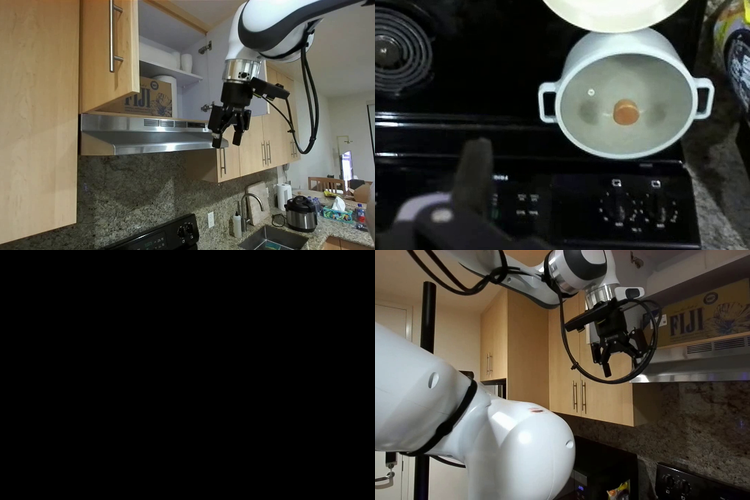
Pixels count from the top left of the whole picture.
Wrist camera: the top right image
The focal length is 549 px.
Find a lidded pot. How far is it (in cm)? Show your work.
Pixel: (591, 72)
Edges: (570, 51), (678, 138)
Apparent span = √((678 − 570)² + (138 − 51)²) = 139 px
Actual span ≈ 25.6 cm
Distance = focal length × actual span ÷ apparent span = 549 × 25.6 ÷ 139 = 101.1 cm
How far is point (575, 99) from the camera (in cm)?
97.5
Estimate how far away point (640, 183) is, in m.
1.024
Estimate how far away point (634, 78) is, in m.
0.973
